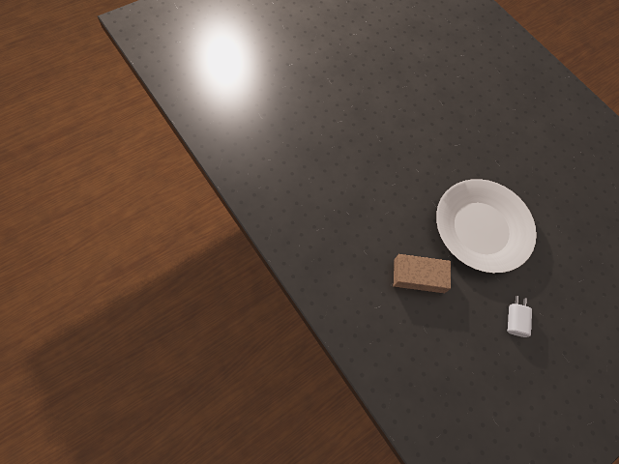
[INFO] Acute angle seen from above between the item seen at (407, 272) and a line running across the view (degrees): 6
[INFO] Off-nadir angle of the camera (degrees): 23
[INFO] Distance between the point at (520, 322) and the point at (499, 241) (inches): 5
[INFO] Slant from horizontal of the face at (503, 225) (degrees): 2
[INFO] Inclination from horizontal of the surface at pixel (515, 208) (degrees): 27
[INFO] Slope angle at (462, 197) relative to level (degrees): 26
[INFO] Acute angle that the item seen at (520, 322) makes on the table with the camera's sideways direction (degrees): 76
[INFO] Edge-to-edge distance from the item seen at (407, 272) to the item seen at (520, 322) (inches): 4
